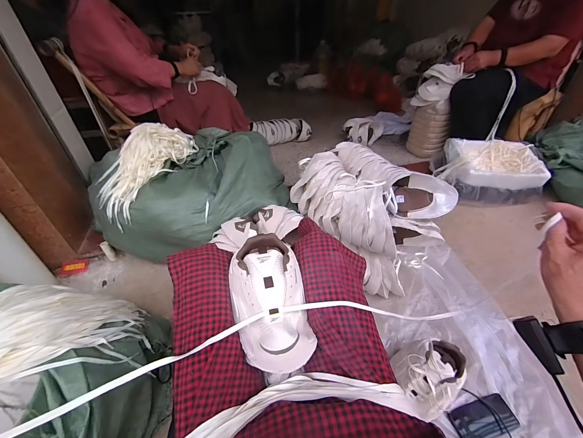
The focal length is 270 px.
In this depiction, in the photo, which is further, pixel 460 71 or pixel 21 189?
pixel 460 71

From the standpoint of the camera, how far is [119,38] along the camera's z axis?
1009mm

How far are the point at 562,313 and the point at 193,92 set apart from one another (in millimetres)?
1399

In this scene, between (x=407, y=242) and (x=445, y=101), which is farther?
(x=445, y=101)

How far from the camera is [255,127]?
5.182 ft

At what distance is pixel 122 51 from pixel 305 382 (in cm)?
125.3

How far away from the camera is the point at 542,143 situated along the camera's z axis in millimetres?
1251

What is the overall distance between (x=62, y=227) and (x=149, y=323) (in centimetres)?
54.8

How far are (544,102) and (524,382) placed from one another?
3.893 ft

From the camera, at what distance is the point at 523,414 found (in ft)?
2.222

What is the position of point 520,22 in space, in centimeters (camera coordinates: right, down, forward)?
(97.5, -83.6, 114.2)

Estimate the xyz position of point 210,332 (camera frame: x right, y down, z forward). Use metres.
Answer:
(-0.129, 0.181, 0.427)

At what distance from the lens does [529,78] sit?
114.2cm

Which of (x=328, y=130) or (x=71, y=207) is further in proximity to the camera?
(x=328, y=130)

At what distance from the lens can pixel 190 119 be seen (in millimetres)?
1274

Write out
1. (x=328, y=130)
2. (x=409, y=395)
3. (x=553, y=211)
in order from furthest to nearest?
(x=328, y=130) > (x=409, y=395) > (x=553, y=211)

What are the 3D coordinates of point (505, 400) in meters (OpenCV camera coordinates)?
(0.557, 0.471, 0.697)

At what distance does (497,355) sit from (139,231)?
3.685 feet

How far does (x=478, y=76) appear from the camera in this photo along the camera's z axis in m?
1.194

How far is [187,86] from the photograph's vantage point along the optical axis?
48.89 inches

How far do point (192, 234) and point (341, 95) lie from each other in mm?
2166

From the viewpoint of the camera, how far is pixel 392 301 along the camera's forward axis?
34.15 inches

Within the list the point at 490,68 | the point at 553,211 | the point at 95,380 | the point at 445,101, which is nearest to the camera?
the point at 553,211
